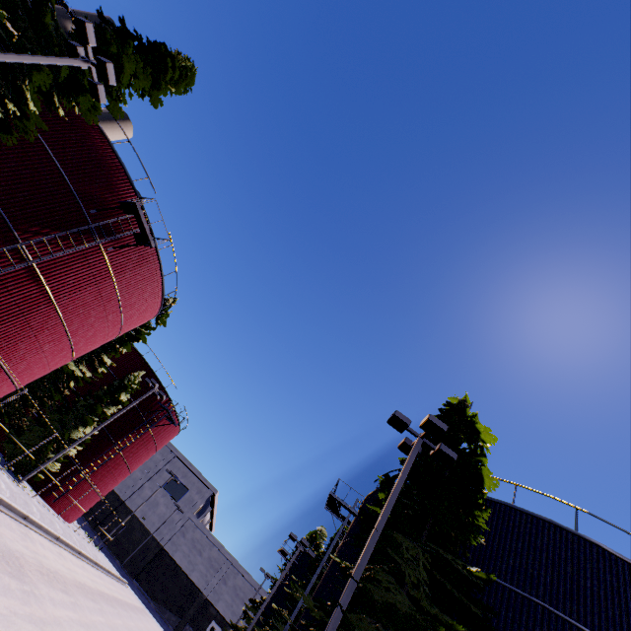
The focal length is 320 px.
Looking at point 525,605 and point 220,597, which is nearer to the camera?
point 525,605

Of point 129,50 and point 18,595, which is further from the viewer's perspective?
point 129,50

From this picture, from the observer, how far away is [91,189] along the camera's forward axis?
656 inches

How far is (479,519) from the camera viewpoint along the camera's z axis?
9.91 metres

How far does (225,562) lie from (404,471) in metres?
55.8

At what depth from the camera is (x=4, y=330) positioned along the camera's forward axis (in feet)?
50.1

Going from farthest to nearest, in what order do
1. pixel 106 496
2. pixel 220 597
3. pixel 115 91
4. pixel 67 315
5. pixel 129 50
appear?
pixel 106 496 > pixel 220 597 > pixel 67 315 > pixel 115 91 > pixel 129 50

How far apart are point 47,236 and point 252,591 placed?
57901mm

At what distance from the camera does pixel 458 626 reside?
7.20 metres

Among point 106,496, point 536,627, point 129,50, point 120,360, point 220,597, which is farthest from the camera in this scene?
point 106,496

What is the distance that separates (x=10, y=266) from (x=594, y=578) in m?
26.5

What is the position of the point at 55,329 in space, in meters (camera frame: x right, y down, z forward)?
(-14.32, 0.79, 17.39)

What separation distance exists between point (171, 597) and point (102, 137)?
63598 millimetres

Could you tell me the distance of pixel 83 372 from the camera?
27.4 metres

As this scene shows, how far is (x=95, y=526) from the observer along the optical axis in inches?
1950

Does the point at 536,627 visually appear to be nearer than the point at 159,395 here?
Yes

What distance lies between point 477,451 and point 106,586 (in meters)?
29.3

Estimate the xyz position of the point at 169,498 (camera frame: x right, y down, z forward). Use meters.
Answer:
(-25.45, 31.79, 54.84)

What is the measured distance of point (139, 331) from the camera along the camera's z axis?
29688 millimetres

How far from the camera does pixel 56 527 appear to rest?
2297 centimetres

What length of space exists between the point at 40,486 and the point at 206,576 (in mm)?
35617

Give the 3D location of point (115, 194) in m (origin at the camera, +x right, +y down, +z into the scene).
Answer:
(-11.09, -6.71, 17.53)

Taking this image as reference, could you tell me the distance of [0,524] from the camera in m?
12.2
